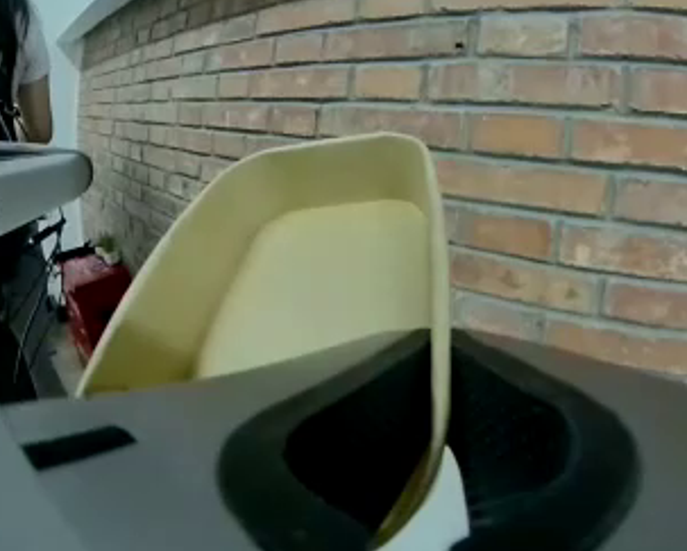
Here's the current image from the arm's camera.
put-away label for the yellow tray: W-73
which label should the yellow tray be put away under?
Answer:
it should go under W-73.
Tell me how far into the scene pixel 495,41 sits, measured from the camera. Measure in inches. Just the number.
Answer:
11.4
For pixel 588,150 and the point at pixel 289,289, which is farther from the camera?
Answer:
pixel 588,150
I'd like the distance from the camera to pixel 590,291. Measure in inches. Just the number.
Answer:
12.7
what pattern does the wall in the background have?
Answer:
rows of bricks
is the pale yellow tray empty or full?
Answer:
it looks empty
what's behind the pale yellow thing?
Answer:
there's a brick wall with pale mortar lines behind it.
